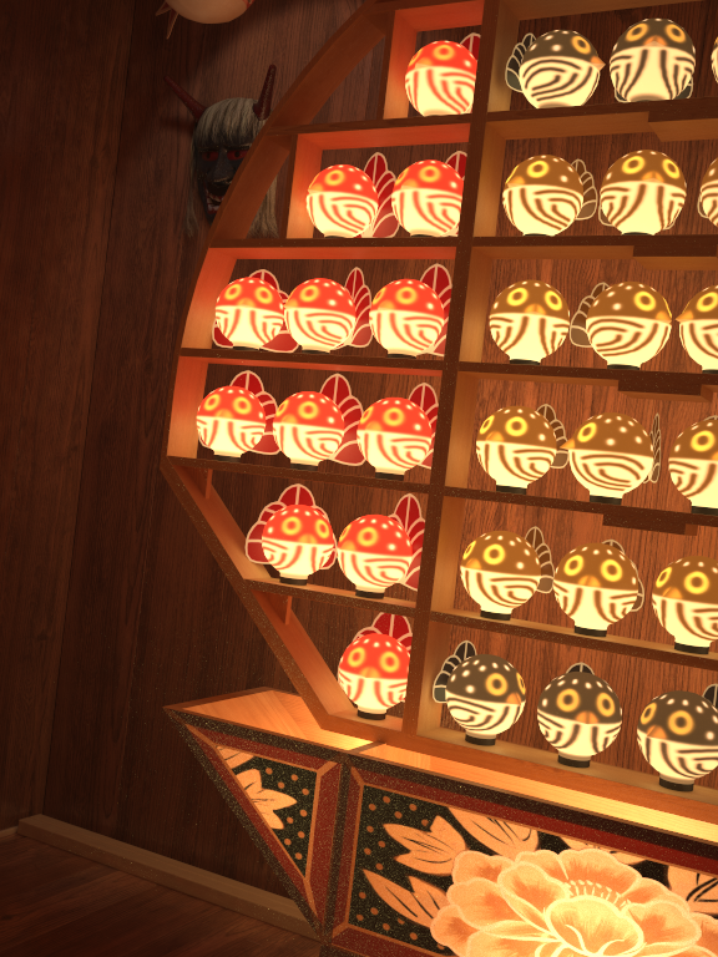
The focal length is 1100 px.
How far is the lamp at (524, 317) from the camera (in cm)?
192.0
